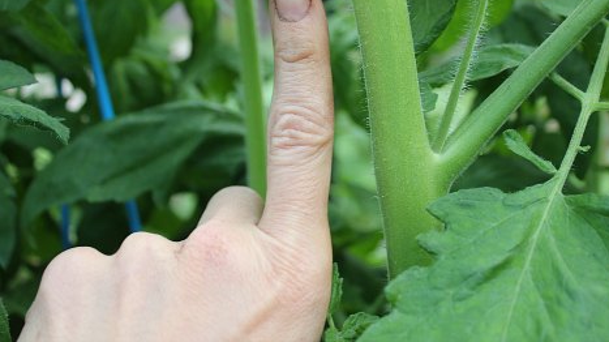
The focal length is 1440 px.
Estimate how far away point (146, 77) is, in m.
0.691
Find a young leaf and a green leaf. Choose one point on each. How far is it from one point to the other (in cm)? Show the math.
Young leaf: pixel (526, 152), depth ≈ 39.4 cm
Green leaf: pixel (134, 154), depth ≈ 57.6 cm
Offset across the image ≈ 13.5 cm
Depth offset = 57.6 − 39.4 = 18.2 cm
Straight-line distance = √(offset across the image² + depth offset²) = √(13.5² + 18.2²) = 22.7 cm
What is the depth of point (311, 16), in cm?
40.6
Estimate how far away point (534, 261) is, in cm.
36.7
